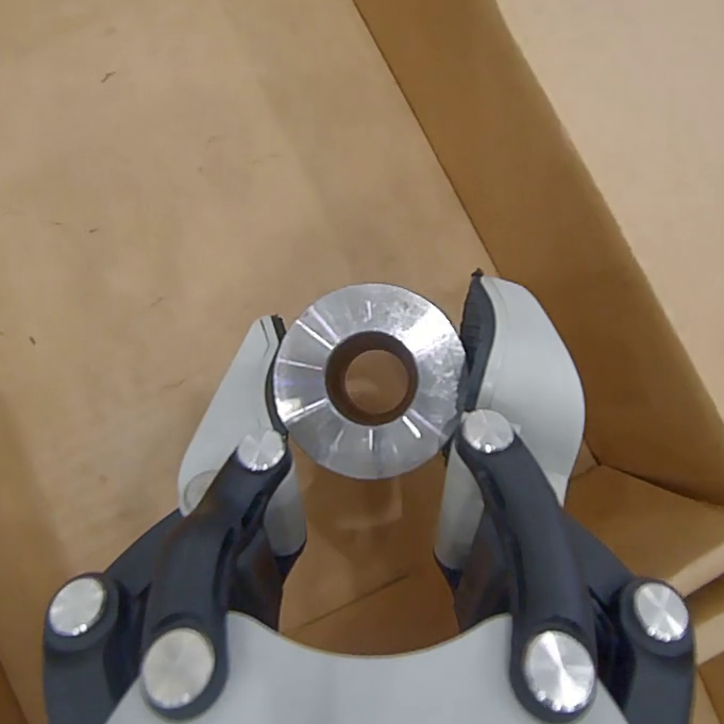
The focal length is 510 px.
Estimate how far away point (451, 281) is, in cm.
17.2
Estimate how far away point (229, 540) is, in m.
0.075
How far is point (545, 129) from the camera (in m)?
0.117
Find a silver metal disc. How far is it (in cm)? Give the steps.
Position in the image: (350, 322)
Edge pixels: (356, 477), (377, 284)
Size in the image = sqrt((377 - 356)^2 + (477 - 284)^2) = 194 px
Physical size ≈ 4.1 cm
Distance = focal length * physical size / size in the image = 510 * 4.1 / 194 = 10.8 cm
